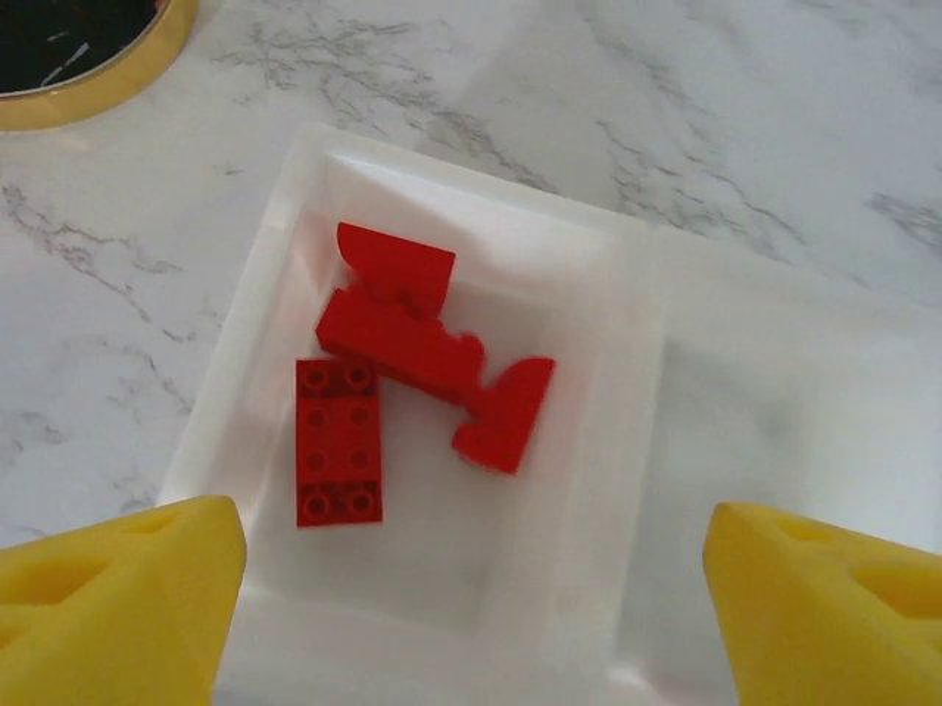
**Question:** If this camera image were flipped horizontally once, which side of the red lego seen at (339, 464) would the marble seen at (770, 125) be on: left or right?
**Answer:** left

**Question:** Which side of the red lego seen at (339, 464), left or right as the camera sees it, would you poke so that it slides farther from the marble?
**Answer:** right

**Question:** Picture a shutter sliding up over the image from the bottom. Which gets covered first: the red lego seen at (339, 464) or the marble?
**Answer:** the red lego

